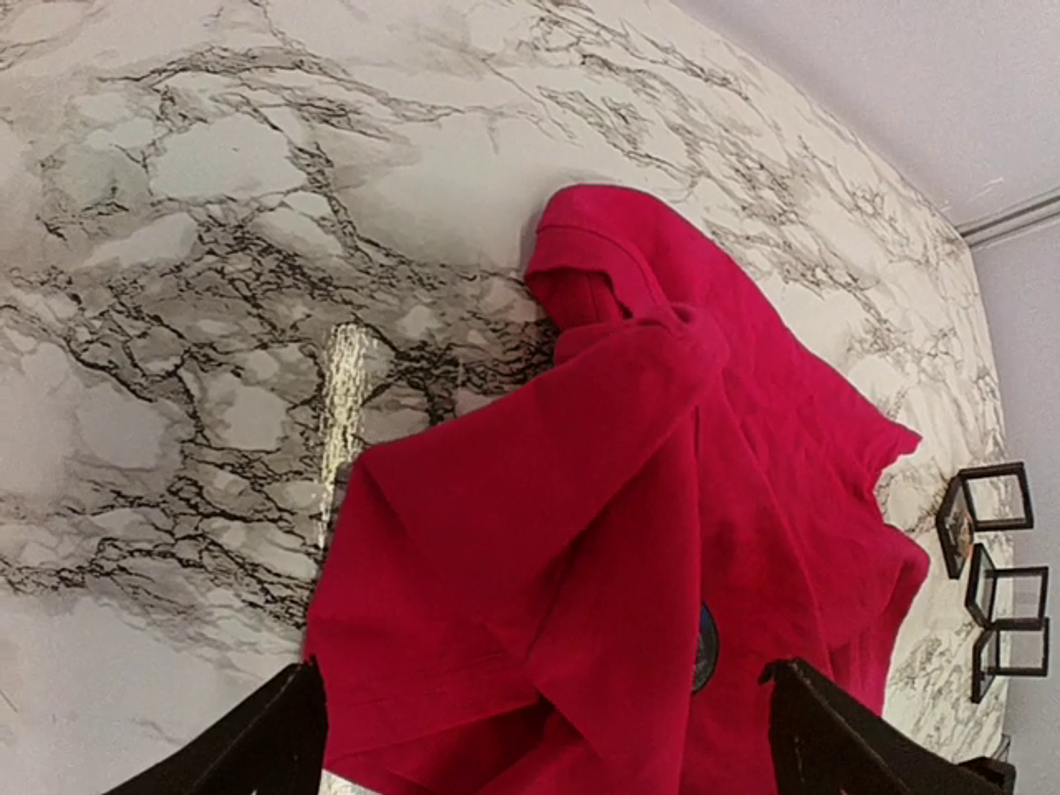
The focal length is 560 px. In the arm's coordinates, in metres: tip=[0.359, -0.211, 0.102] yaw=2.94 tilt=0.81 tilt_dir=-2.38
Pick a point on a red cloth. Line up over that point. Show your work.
Red cloth: pixel (527, 555)
Going straight down, the gripper lands at: (407, 625)
Error right in the picture ~ 0.033 m
Error up in the picture ~ 0.024 m
Picture right, in the arm's axes = (cos(yaw), sin(yaw)) = (cos(2.94), sin(2.94)) = (-0.980, 0.200)
Picture up, in the arm's axes = (-sin(yaw), cos(yaw)) = (-0.200, -0.980)
Move = error right * picture right + error up * picture up = 0.033 * (-0.980, 0.200) + 0.024 * (-0.200, -0.980) = (-0.037, -0.017) m
Goal = tip + move = (0.359, -0.211) + (-0.037, -0.017) = (0.322, -0.228) m
Length of the move = sqrt((-0.037)**2 + (-0.017)**2) = 0.041 m
Already lined up (within 0.02 m)? 0.041 >= 0.02, so no
